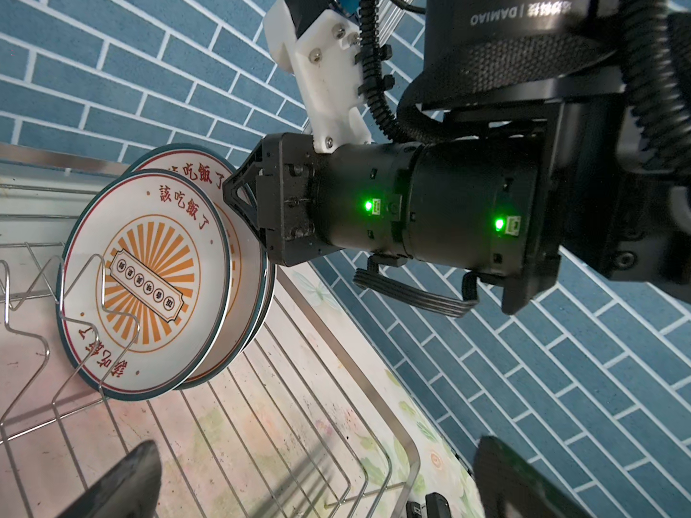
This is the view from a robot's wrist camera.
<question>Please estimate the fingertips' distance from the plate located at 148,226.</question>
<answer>It's 10.2 inches.</answer>
